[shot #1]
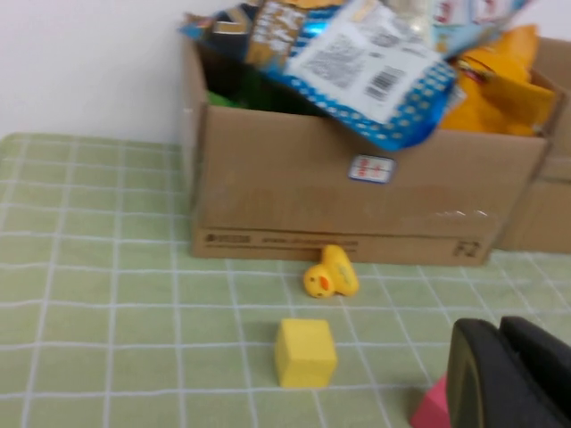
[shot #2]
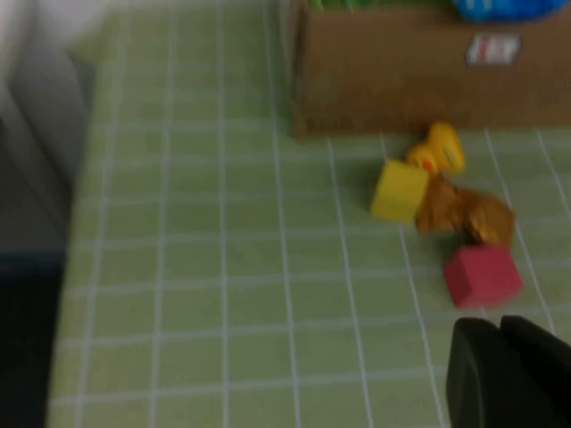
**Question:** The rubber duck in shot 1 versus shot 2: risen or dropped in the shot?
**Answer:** Dropped.

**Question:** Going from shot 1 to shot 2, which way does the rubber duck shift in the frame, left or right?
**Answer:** Right.

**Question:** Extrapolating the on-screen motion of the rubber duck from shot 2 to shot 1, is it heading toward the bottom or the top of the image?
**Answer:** The bottom.

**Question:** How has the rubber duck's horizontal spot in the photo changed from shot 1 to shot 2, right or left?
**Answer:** Right.

